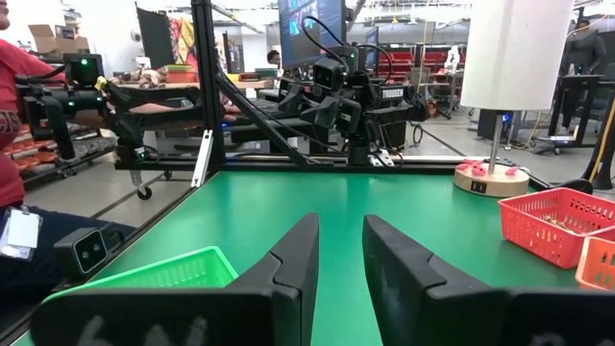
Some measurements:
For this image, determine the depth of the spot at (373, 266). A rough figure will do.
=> 9 cm
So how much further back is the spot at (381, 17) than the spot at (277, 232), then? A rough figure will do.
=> 365 cm
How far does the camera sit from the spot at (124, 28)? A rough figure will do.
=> 361 cm
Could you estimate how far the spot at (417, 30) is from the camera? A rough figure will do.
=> 427 cm
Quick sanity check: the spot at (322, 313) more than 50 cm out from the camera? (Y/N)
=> N
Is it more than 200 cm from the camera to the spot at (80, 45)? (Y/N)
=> Y
